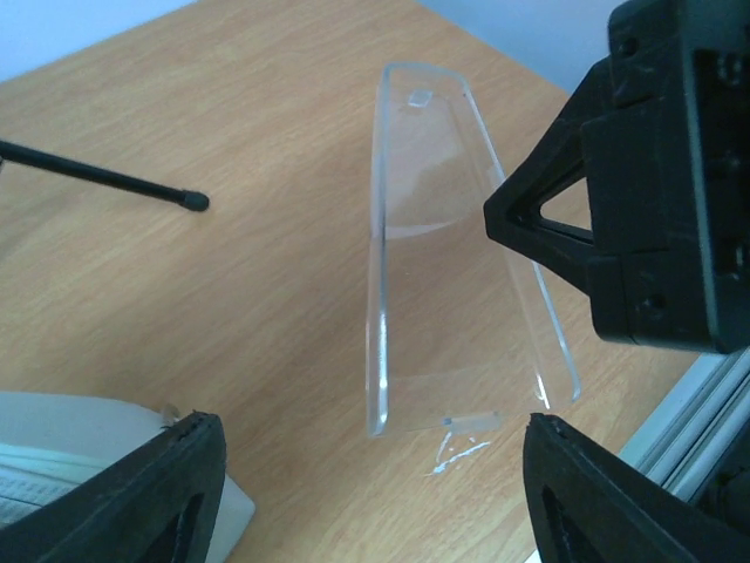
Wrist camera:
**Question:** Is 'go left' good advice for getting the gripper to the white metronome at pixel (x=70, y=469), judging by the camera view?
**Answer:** yes

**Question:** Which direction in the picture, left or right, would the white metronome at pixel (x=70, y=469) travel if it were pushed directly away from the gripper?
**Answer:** left

